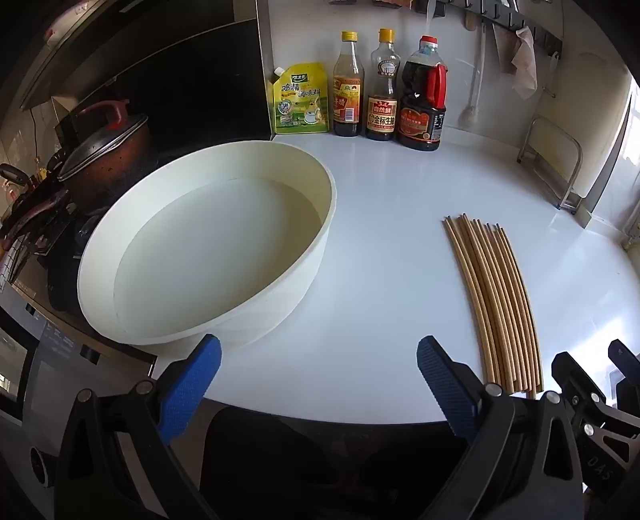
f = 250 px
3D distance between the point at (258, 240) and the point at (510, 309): 11.3 inches
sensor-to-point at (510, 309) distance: 8.2 inches
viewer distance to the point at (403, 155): 16.9 inches
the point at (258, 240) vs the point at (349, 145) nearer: The point at (258, 240)
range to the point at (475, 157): 17.8 inches
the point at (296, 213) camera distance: 10.9 inches
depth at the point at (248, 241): 9.9 inches
